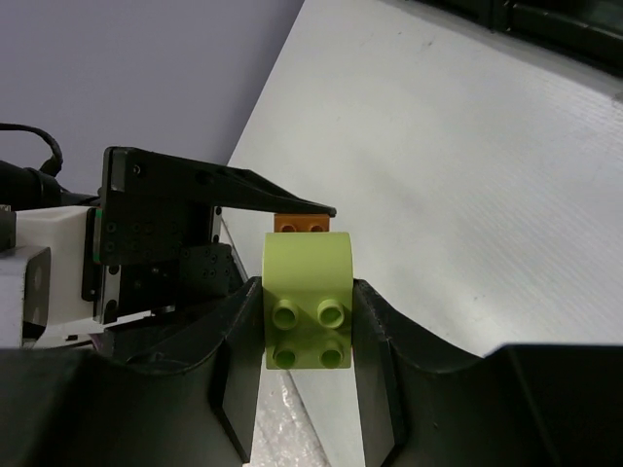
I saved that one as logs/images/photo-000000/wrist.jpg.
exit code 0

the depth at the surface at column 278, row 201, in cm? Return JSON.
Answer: {"answer_cm": 22.1}
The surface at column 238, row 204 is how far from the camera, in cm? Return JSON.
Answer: {"answer_cm": 21.8}
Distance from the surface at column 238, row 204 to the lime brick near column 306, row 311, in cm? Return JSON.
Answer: {"answer_cm": 10.2}
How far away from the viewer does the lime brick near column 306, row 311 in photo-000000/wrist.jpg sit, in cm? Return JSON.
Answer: {"answer_cm": 13.4}
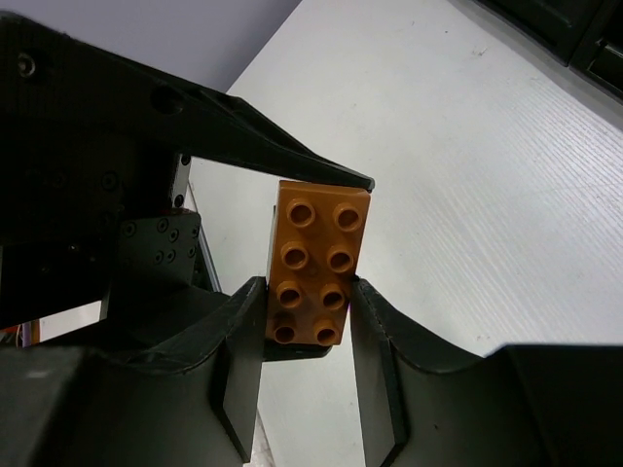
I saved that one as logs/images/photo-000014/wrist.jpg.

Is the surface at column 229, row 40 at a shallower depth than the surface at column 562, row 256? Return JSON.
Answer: {"answer": false}
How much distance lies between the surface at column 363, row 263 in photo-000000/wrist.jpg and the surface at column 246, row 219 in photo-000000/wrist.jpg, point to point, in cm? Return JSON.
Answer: {"answer_cm": 28.2}
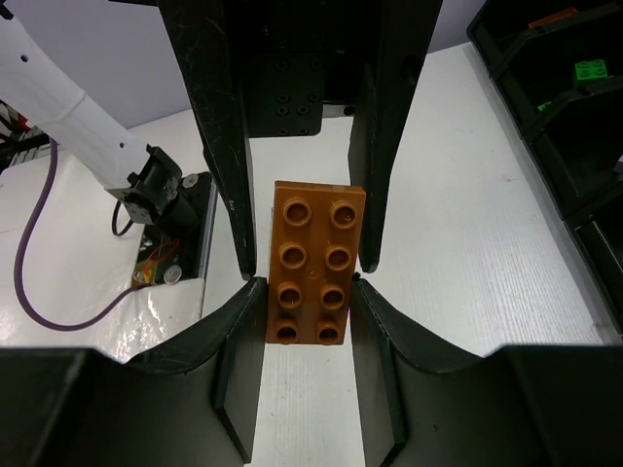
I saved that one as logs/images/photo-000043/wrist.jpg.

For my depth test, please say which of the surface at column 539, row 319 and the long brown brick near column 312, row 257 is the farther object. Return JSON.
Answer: {"answer": "surface at column 539, row 319"}
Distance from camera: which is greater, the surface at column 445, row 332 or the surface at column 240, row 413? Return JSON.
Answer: {"answer": "surface at column 445, row 332"}
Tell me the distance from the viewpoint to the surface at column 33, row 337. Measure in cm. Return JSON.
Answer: {"answer_cm": 58.7}
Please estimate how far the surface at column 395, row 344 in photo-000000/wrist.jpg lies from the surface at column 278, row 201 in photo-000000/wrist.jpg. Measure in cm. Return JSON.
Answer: {"answer_cm": 14.9}
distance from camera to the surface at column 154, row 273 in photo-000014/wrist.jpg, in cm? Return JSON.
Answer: {"answer_cm": 16.7}
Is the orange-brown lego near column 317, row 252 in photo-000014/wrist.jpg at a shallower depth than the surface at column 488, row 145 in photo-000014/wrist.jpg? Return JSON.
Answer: {"answer": true}
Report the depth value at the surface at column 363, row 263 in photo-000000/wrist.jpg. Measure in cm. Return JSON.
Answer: {"answer_cm": 43.2}
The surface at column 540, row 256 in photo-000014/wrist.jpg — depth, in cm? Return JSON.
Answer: {"answer_cm": 29.8}
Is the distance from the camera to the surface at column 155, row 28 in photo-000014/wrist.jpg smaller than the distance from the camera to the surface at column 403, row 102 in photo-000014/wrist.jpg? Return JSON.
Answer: {"answer": false}
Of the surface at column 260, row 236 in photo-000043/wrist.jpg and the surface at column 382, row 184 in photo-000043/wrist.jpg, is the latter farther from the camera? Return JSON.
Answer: {"answer": false}
